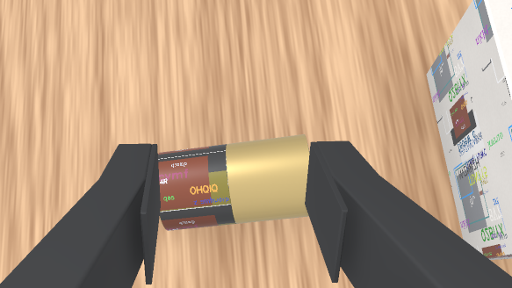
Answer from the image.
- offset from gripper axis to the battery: 5 millimeters to the right / 35 millimeters down
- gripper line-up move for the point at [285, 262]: 28 millimeters to the right / 75 millimeters down
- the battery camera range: 189 millimeters
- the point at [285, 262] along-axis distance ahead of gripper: 54 millimeters
